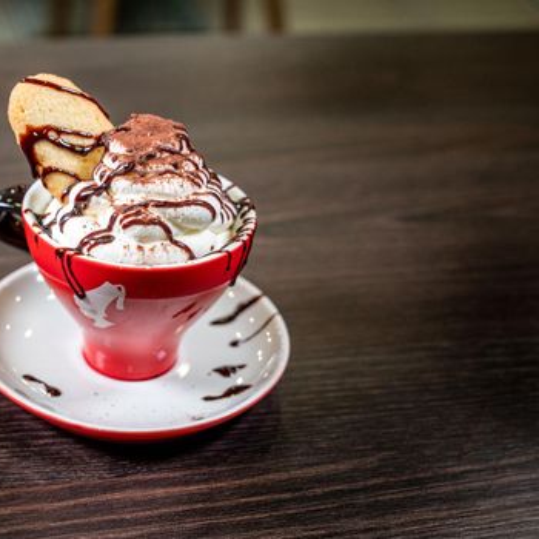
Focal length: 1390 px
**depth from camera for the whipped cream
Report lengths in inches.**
I'd say 24.7 inches.

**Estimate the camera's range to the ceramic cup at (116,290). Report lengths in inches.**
Around 24.2 inches.

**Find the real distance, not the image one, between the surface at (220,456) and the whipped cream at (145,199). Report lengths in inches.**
Somewhere around 4.8 inches.

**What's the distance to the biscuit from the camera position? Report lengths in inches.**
I'd estimate 25.3 inches.

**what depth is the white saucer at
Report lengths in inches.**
Its depth is about 25.5 inches.

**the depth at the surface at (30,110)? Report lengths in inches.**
Its depth is about 25.1 inches.

